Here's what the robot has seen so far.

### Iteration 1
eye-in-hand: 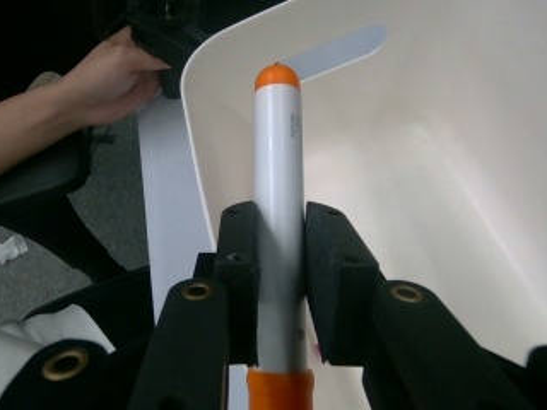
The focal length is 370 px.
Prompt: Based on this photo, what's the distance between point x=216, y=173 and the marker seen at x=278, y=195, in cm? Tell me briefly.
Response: Looks like 10.3 cm.

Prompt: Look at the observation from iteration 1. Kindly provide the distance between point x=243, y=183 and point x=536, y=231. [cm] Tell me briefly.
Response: Straight line: 19.0 cm.


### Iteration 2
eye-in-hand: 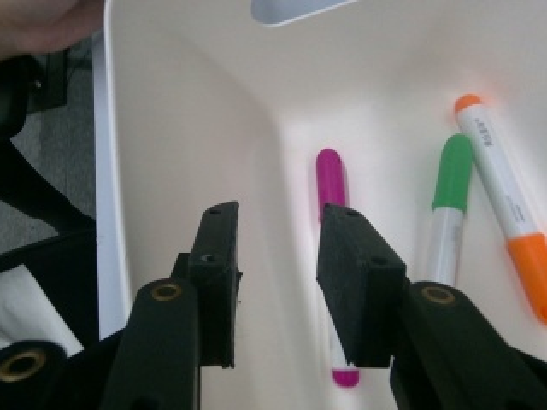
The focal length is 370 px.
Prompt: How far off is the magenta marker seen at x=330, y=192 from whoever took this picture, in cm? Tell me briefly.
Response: The camera is 22.1 cm from the magenta marker seen at x=330, y=192.

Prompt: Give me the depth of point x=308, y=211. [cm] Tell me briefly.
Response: It's 22.6 cm away.


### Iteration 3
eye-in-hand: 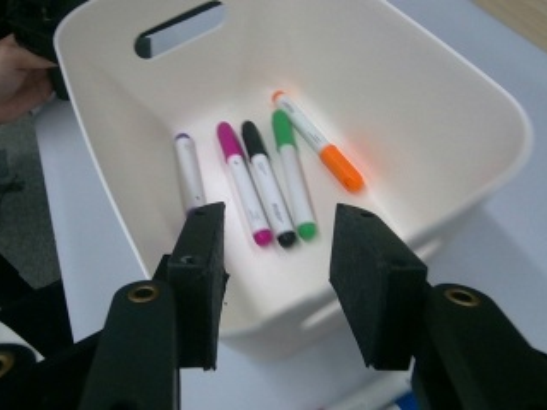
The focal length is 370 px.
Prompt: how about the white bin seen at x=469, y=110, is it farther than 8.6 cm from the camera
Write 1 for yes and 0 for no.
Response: 1

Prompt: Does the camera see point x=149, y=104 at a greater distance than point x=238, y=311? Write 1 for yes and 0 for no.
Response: 1

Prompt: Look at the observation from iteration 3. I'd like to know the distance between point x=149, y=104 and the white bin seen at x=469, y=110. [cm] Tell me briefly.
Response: About 25.5 cm apart.

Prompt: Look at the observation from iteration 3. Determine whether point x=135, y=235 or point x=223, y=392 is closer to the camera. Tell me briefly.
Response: The nearer one is point x=135, y=235.


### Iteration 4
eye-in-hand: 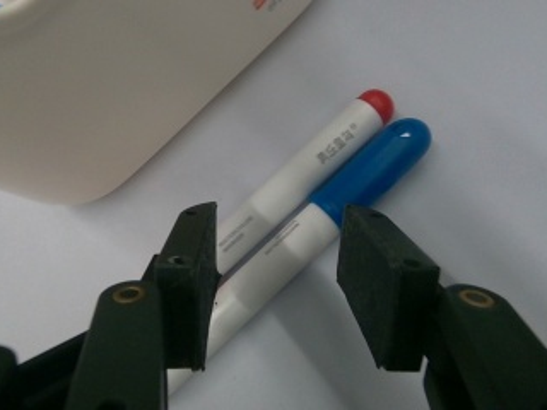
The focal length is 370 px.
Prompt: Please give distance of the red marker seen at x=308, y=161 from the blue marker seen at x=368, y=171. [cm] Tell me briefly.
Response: My estimate is 2.0 cm.

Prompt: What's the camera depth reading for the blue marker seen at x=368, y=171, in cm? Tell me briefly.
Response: Somewhere near 12.7 cm.

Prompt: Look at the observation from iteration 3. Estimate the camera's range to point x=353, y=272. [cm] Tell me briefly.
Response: Close to 9.1 cm.

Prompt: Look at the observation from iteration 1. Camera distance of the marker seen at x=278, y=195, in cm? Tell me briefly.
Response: 10.2 cm from the camera.

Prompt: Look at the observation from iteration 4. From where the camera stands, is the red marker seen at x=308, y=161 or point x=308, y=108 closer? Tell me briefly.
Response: the red marker seen at x=308, y=161

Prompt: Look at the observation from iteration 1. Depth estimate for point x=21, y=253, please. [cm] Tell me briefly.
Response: Somewhere near 116.6 cm.

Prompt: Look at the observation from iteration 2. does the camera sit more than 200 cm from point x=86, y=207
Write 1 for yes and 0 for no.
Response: 0

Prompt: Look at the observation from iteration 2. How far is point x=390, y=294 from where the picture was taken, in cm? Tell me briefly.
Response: It's 7.6 cm away.

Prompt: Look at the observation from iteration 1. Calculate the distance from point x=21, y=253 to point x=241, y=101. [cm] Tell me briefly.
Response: About 125.1 cm, straight-line.

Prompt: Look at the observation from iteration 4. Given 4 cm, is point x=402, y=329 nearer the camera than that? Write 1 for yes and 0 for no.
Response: 0

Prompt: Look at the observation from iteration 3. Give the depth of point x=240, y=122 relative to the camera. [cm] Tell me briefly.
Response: 36.0 cm.

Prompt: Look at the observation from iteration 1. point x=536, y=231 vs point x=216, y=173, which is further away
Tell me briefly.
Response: Probably point x=536, y=231.

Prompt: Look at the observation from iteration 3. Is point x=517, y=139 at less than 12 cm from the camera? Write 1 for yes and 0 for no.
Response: 0

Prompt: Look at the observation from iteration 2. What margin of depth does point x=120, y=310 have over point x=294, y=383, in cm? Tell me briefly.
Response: I'd say 3.8 cm.

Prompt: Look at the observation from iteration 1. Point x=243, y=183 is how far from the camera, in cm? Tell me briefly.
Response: 24.9 cm from the camera.

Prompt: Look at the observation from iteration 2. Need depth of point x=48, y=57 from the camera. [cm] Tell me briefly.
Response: I'd estimate 118.0 cm.

